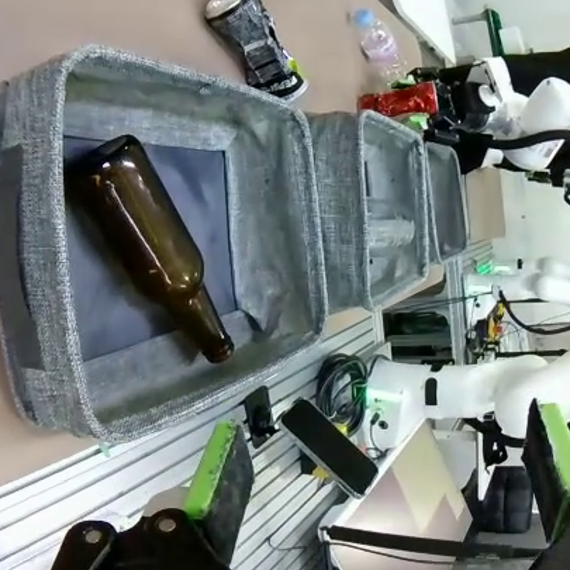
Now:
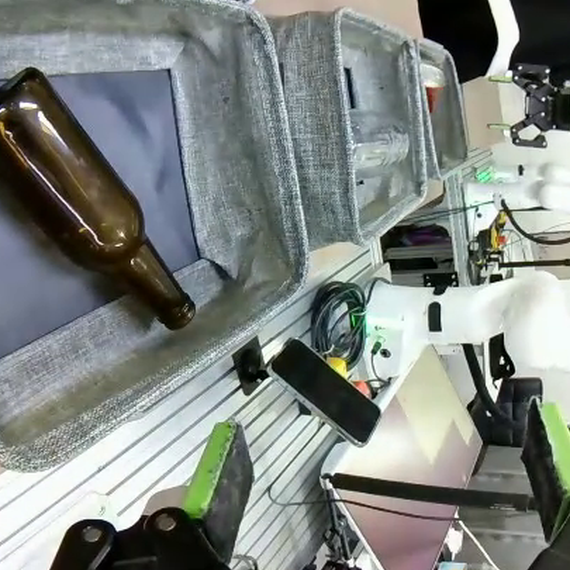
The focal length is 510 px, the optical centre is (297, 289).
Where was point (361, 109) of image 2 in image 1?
[374, 197]
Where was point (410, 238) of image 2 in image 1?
[410, 327]
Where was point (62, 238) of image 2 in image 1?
[137, 275]
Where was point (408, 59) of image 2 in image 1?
[417, 156]
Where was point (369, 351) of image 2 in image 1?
[368, 421]
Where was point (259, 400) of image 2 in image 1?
[266, 454]
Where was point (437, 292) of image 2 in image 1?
[433, 369]
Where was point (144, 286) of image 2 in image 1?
[195, 323]
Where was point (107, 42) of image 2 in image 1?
[179, 122]
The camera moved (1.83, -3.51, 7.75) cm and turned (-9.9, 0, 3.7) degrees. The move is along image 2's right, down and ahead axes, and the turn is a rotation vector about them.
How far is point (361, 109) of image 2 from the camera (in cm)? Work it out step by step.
In image 1: (374, 197)
Lens distortion: too large to triangulate
Depth ≈ 65.5 cm
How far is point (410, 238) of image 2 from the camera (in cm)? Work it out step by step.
In image 1: (410, 327)
Lens distortion: small
With the camera's turn undone = (410, 327) rotated by (9.9, 0, -3.7) degrees = (410, 231)
Parallax in y = 231 − 238 = -7 px, too small to triangulate
Depth ≈ 232.4 cm
